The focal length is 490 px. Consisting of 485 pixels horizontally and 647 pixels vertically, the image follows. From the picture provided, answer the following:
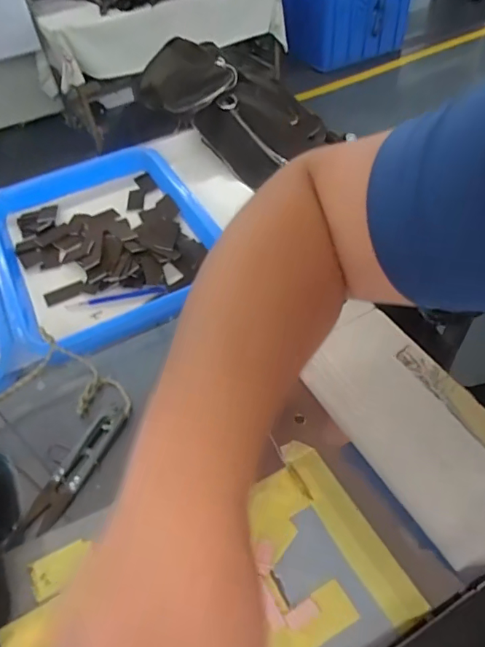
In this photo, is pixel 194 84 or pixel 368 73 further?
pixel 368 73

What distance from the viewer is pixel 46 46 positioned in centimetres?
195.3

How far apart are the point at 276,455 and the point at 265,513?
0.136 feet

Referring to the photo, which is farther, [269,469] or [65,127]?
[65,127]

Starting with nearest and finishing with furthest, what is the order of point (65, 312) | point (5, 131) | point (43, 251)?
1. point (65, 312)
2. point (43, 251)
3. point (5, 131)

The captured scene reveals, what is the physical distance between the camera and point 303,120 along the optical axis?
0.778 metres

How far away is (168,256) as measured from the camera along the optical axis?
1.685ft

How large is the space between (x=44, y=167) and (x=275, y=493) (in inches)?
100.45

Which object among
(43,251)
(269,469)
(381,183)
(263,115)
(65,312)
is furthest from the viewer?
(263,115)

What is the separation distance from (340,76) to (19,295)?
2.600 metres

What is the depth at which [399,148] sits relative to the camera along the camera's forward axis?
28.4 cm

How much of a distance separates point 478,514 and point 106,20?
1991 mm

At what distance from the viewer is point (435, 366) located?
418 millimetres

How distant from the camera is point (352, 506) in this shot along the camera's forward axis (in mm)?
324

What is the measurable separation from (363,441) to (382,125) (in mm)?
2590

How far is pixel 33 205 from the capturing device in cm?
59.5

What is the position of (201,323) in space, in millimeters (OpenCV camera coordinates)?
(-27, 0, 320)

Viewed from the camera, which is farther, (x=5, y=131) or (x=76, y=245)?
(x=5, y=131)

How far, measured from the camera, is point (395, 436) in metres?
0.376

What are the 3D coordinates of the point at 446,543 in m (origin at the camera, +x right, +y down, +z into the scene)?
(0.138, 0.149, 0.328)

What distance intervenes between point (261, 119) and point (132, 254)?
0.957 feet

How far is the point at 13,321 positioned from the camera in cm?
44.6

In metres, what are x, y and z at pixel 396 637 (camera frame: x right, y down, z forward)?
(0.088, 0.178, 0.277)
